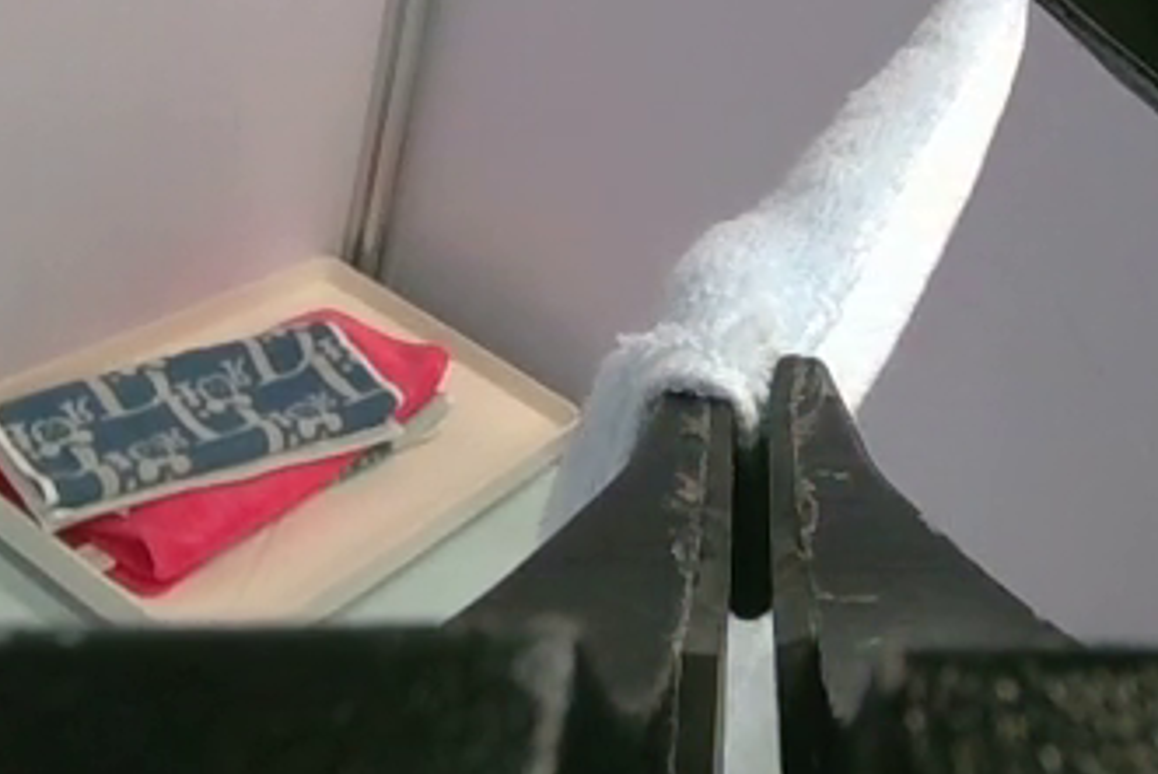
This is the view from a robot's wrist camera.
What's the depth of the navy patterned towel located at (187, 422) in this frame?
913 millimeters

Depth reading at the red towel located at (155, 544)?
835 millimeters

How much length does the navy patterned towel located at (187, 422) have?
254 millimeters

